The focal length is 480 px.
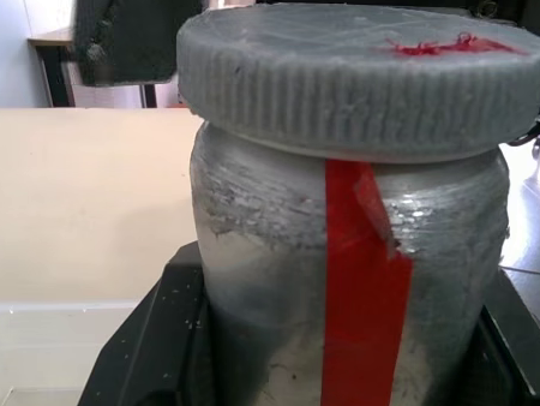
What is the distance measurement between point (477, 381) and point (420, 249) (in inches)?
0.94

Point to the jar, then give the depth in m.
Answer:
(341, 340), 0.059 m

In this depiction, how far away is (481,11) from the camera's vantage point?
0.358 ft

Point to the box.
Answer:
[0,400]

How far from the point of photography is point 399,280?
0.183 feet

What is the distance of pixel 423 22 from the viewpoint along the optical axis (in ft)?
0.223

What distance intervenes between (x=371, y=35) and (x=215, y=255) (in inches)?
1.38

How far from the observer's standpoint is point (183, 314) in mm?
66

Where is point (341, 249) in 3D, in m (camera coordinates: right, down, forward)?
(0.008, 0.005, 0.055)

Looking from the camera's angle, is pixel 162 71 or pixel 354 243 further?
pixel 162 71

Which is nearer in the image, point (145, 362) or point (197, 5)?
point (145, 362)

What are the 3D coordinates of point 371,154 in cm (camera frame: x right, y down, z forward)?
(1.1, -0.5, 5.2)

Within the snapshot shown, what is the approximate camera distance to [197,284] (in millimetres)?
71

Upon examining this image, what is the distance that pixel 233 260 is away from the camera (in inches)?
2.39

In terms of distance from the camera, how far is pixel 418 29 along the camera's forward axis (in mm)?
65

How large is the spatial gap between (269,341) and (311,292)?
1.0 centimetres

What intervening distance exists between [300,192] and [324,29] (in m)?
0.023

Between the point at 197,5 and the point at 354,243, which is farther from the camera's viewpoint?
the point at 197,5

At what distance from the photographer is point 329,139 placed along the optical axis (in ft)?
0.171
